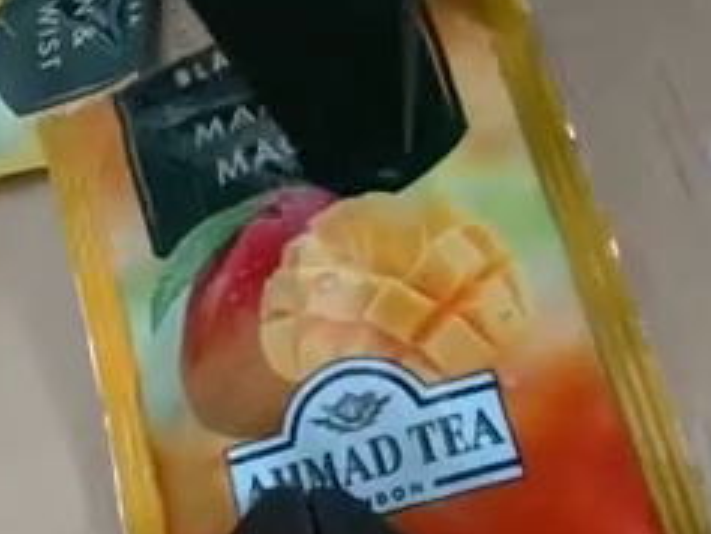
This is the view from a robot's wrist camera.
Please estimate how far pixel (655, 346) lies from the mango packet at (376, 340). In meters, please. 0.025 meters
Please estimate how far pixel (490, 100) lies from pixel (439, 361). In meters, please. 0.028 meters
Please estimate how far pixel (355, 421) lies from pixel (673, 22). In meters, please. 0.052 meters
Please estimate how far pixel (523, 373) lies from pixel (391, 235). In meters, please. 0.019 meters
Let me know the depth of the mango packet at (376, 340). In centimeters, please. 9.5 centimeters
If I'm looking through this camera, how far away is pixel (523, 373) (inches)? 3.6 inches
